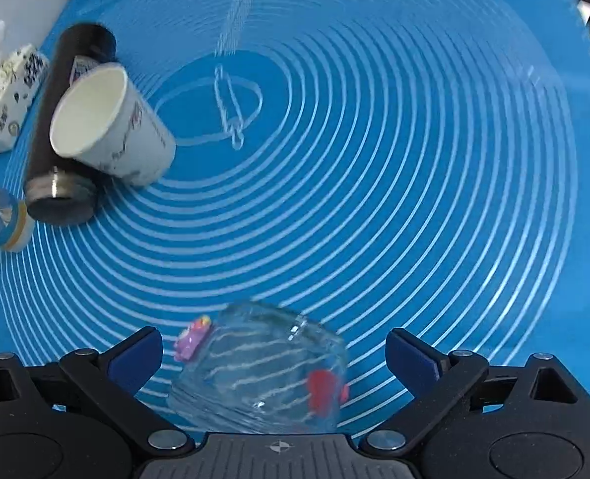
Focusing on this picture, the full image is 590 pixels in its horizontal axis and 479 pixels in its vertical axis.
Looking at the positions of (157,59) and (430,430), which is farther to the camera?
(157,59)

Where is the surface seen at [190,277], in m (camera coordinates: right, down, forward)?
(-0.070, 0.026, 0.243)

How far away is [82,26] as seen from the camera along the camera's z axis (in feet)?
0.921

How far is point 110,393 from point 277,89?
253 millimetres

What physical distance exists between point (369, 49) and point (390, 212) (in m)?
0.138

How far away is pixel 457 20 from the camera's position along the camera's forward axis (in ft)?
0.827

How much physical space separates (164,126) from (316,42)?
0.142m

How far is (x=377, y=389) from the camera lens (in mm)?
196

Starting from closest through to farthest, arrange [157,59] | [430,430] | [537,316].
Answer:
[430,430] < [537,316] < [157,59]

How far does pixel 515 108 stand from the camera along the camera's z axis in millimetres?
219

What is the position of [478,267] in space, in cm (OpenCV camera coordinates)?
(10.9, 1.6, 20.0)

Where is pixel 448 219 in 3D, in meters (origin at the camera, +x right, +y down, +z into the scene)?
(0.094, -0.012, 0.213)

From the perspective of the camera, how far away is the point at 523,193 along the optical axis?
205mm

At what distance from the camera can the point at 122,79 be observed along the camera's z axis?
208 millimetres

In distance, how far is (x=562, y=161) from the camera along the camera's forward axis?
202 mm

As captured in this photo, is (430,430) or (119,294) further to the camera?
(119,294)

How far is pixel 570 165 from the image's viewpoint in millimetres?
200

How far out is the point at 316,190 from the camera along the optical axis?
0.239m

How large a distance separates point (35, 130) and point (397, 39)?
30.7 centimetres

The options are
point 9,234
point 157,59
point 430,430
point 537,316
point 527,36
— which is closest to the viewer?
point 430,430

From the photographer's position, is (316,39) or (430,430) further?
(316,39)

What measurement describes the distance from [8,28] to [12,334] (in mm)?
446

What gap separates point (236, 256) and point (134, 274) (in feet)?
0.272
